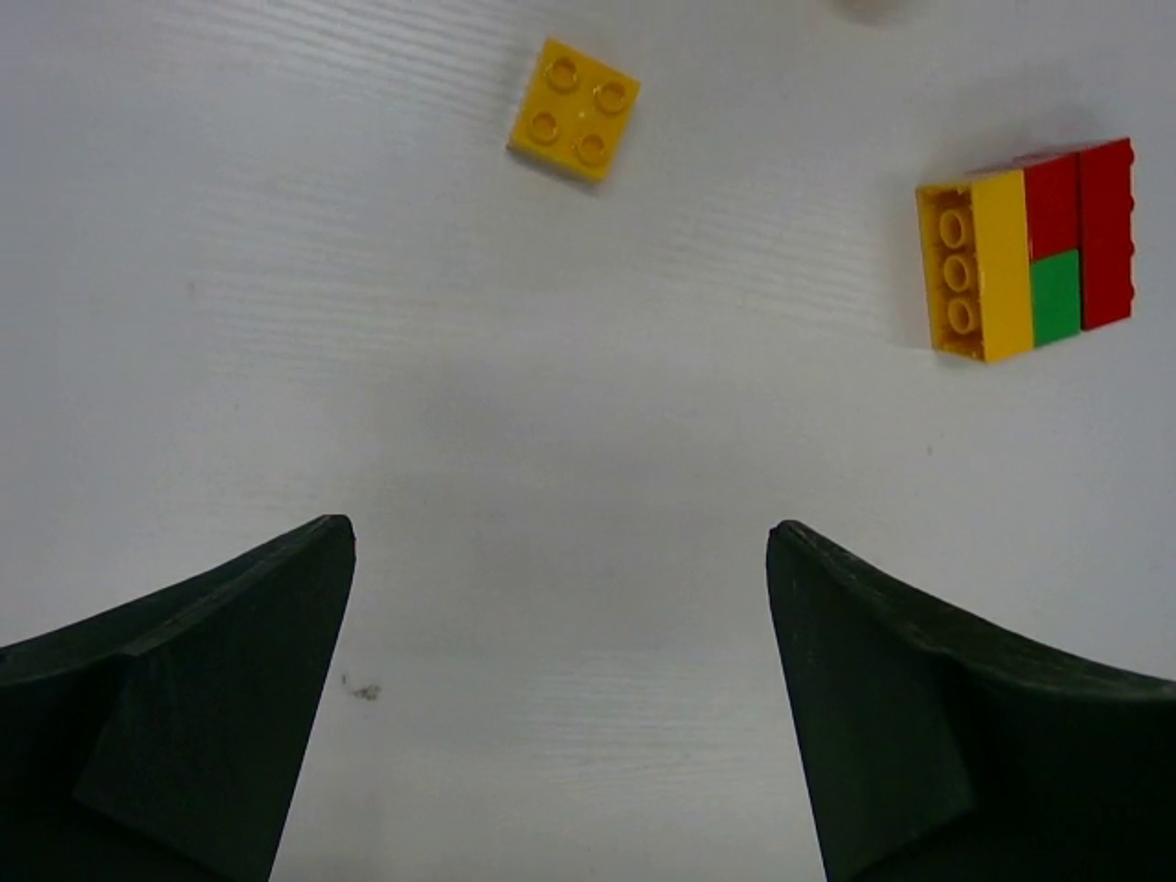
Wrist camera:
Question: If the camera pans right, will the long yellow plastic brick located at [974, 225] drift toward the middle of the frame?
Answer: yes

Question: Comparing the long yellow plastic brick located at [974, 225] with the green brick located at [1055, 274], is it an error to call the long yellow plastic brick located at [974, 225] the smaller one?
Answer: yes

Question: Scanning the photo from its left edge to its right, does the centre come after or before the green brick located at [1055, 274]?
Answer: before

